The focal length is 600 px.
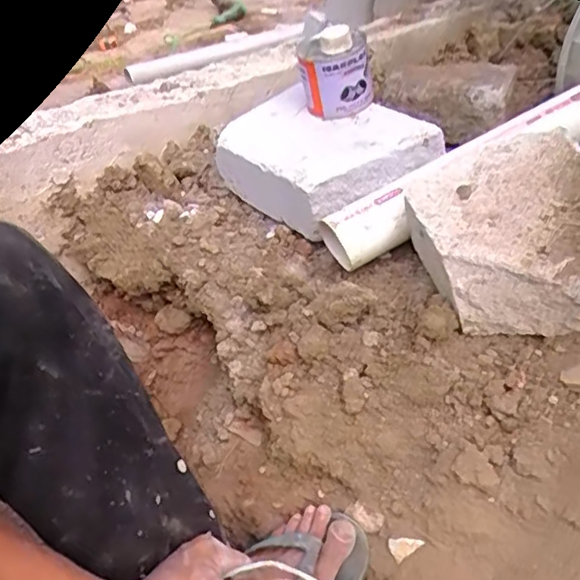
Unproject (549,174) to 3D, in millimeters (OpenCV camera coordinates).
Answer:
(272, -121, 623)

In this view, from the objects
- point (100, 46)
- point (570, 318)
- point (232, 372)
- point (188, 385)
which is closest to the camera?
point (570, 318)

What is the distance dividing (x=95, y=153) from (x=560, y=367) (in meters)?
0.723

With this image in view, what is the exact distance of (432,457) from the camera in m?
0.613

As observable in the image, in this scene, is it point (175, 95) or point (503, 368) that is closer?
point (503, 368)

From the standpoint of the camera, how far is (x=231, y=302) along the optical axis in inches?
30.95

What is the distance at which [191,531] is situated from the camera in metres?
0.508

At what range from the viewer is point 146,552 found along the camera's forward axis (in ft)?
1.586

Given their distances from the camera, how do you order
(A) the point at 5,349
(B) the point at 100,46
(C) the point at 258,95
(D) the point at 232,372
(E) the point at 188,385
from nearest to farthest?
(A) the point at 5,349, (D) the point at 232,372, (E) the point at 188,385, (C) the point at 258,95, (B) the point at 100,46

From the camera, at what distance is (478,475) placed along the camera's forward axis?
57.0 centimetres

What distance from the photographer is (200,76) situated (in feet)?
3.327

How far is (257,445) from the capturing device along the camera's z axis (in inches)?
29.75

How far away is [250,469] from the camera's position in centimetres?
74.6

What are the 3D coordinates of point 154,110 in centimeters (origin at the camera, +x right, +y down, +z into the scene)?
(-21.0, -28.0, 92.8)

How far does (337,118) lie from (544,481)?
1.660ft

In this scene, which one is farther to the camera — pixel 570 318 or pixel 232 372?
pixel 232 372

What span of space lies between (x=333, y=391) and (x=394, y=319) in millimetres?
106

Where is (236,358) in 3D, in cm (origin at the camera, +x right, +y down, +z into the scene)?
(-6.9, 8.8, 76.4)

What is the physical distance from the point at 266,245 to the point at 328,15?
0.917 metres

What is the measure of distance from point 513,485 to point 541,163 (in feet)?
1.084

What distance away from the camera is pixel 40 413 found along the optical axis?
1.338 feet

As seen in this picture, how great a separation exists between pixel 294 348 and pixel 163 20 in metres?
2.008

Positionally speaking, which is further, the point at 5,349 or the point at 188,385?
the point at 188,385
